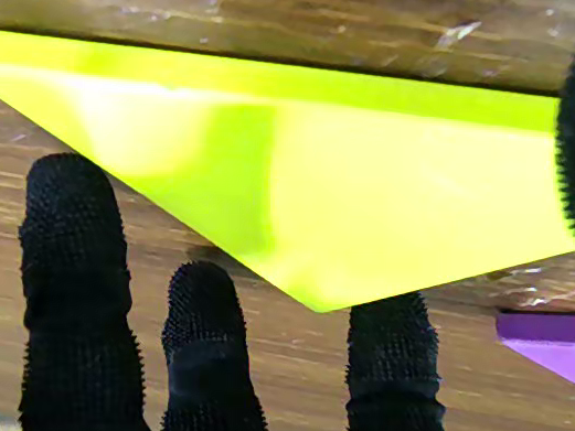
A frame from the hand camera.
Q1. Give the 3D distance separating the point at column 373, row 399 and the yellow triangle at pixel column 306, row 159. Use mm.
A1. 56 millimetres

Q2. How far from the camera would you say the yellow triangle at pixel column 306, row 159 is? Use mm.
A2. 103 millimetres

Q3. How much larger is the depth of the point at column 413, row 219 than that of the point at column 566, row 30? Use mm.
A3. 26 millimetres

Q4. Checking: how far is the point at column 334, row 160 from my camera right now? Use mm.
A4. 103 millimetres

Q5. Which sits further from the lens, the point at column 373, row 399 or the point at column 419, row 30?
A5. the point at column 373, row 399

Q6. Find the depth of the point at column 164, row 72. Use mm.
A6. 93 millimetres

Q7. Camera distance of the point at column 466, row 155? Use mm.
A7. 101 millimetres

